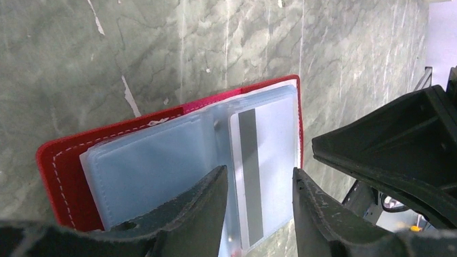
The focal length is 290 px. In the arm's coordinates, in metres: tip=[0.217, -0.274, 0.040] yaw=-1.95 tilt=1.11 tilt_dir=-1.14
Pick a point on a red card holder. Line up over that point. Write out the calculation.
Red card holder: at (70, 195)
Going straight down, the gripper lands at: (236, 167)
Offset right in the image: about -0.076 m
Offset up in the image: about 0.005 m (as if seen from straight overhead; perspective puts the point's pixel below the landing spot)
Image right, in the arm's axes = (cos(yaw), sin(yaw)) = (cos(-1.95), sin(-1.95)) = (-0.370, -0.929)
Image up, in the arm's axes = (-sin(yaw), cos(yaw)) = (0.929, -0.370)
Move = offset right * image right + offset up * image up = -0.076 * (-0.370, -0.929) + 0.005 * (0.929, -0.370) = (0.033, 0.069) m
Goal = tip + move = (0.217, -0.274) + (0.033, 0.069) = (0.250, -0.205) m
Distance to move = sqrt(0.033^2 + 0.069^2) = 0.076 m
Lined up already (within 0.02 m)? 0.076 >= 0.02, so no
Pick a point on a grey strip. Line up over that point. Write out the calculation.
Grey strip: at (247, 117)
Going straight down, the gripper lands at: (236, 167)
Offset right in the image: about 0.008 m
Offset up in the image: about 0.026 m
Image right, in the arm's axes = (cos(yaw), sin(yaw)) = (cos(-1.95), sin(-1.95)) = (-0.370, -0.929)
Image up, in the arm's axes = (-sin(yaw), cos(yaw)) = (0.929, -0.370)
Move = offset right * image right + offset up * image up = 0.008 * (-0.370, -0.929) + 0.026 * (0.929, -0.370) = (0.021, -0.017) m
Goal = tip + move = (0.217, -0.274) + (0.021, -0.017) = (0.238, -0.291) m
Distance to move = sqrt(0.021^2 + (-0.017)^2) = 0.027 m
Lined up already (within 0.02 m)? 0.027 >= 0.02, so no
